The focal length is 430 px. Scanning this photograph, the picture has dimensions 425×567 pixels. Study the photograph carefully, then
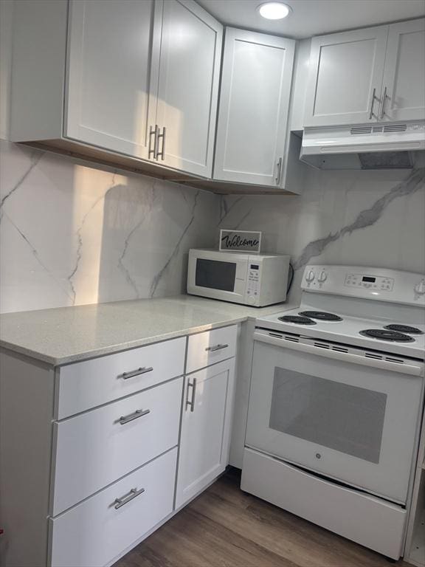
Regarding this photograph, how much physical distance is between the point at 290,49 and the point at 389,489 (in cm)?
208

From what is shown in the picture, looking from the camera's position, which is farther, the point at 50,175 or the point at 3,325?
the point at 50,175

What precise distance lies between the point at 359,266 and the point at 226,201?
96cm

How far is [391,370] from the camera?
1657 millimetres

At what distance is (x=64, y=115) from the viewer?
1.45 meters

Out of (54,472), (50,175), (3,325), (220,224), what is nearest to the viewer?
(54,472)

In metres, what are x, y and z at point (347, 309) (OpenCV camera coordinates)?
(0.71, 0.14, 2.29)

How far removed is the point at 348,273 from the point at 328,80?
96cm

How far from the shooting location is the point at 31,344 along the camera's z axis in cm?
130

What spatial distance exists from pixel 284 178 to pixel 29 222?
4.21 ft

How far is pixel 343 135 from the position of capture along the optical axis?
2047mm

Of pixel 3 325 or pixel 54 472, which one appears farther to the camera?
pixel 3 325

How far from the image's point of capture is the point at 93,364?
1.31 meters

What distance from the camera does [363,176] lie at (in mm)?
2311

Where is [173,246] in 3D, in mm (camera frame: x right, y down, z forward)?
(-224, -211, 2502)

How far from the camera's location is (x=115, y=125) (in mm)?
1626

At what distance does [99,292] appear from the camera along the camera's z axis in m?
2.05

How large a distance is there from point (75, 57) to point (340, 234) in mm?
1579

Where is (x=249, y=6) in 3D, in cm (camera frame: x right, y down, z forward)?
(16, -124, 193)

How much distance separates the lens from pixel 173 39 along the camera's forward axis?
1837 millimetres

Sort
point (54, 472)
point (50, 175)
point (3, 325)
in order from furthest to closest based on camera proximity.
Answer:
point (50, 175), point (3, 325), point (54, 472)

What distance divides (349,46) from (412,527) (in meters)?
2.10
